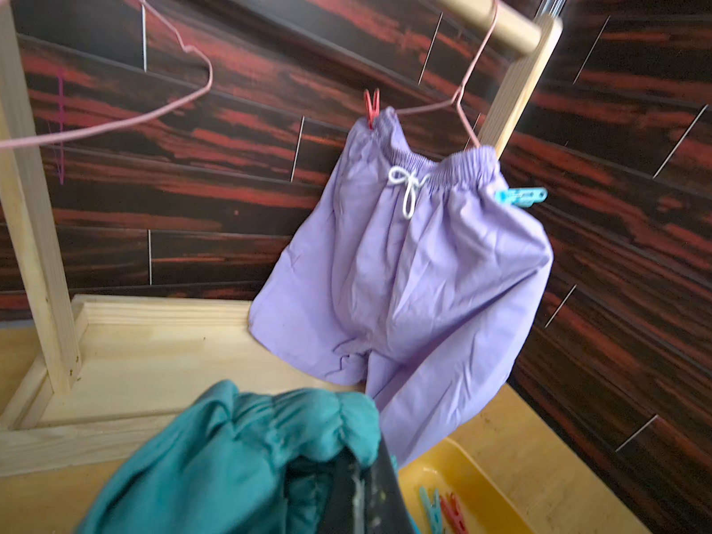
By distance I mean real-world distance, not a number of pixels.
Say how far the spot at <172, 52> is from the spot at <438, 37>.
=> 450 mm.
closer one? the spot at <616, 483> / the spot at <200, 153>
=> The spot at <200, 153>.
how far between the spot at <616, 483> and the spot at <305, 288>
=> 700 mm.
